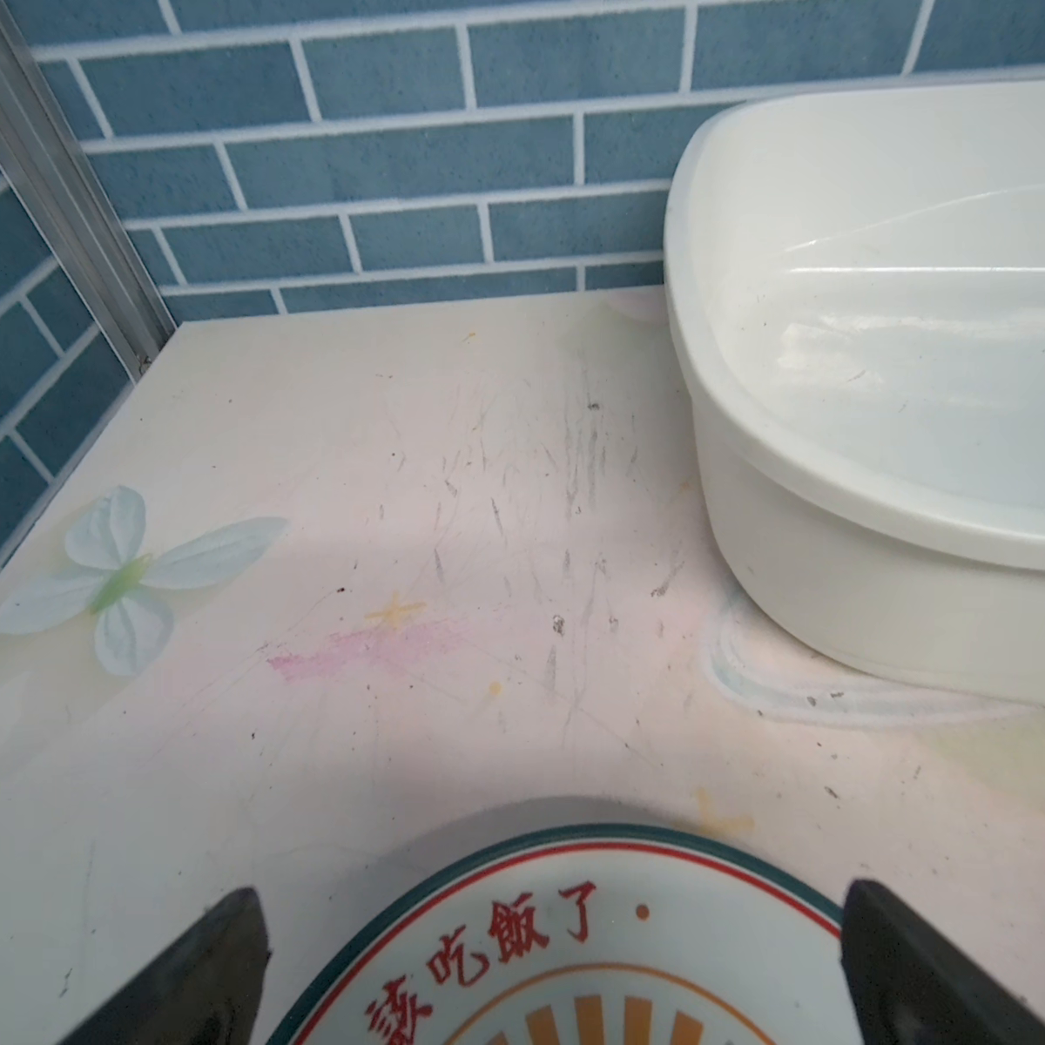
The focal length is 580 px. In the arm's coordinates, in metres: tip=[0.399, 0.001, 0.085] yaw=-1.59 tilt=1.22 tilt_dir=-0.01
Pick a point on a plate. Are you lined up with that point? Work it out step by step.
Plate: pixel (603, 933)
Going straight down, the gripper lands at: (557, 994)
Offset right in the image ≈ 0.012 m
Offset up in the image ≈ 0.011 m
Image right, in the arm's axes = (cos(yaw), sin(yaw)) = (cos(-1.59), sin(-1.59)) = (-0.019, -1.000)
Image up, in the arm's axes = (-sin(yaw), cos(yaw)) = (1.000, -0.019)
Move = offset right × image right + offset up × image up = 0.012 × (-0.019, -1.000) + 0.011 × (1.000, -0.019) = (0.011, -0.012) m
Target = tip + move = (0.399, 0.001) + (0.011, -0.012) = (0.410, -0.011) m
Distance to move = √(0.011² + (-0.012)²) = 0.016 m
Lined up (within 0.02 m)? 0.016 < 0.02, so yes
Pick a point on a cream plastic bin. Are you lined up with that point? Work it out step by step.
Cream plastic bin: pixel (1039, 313)
Going straight down, the gripper lands at: (557, 994)
Offset right in the image ≈ 0.270 m
Offset up in the image ≈ 0.281 m
Image right, in the arm's axes = (cos(yaw), sin(yaw)) = (cos(-1.59), sin(-1.59)) = (-0.019, -1.000)
Image up, in the arm's axes = (-sin(yaw), cos(yaw)) = (1.000, -0.019)
Move = offset right × image right + offset up × image up = 0.270 × (-0.019, -1.000) + 0.281 × (1.000, -0.019) = (0.276, -0.275) m
Target = tip + move = (0.399, 0.001) + (0.276, -0.275) = (0.675, -0.274) m
Distance to move = √(0.276² + (-0.275)²) = 0.390 m
Lined up (within 0.02 m)? 0.390 ≥ 0.02, so no
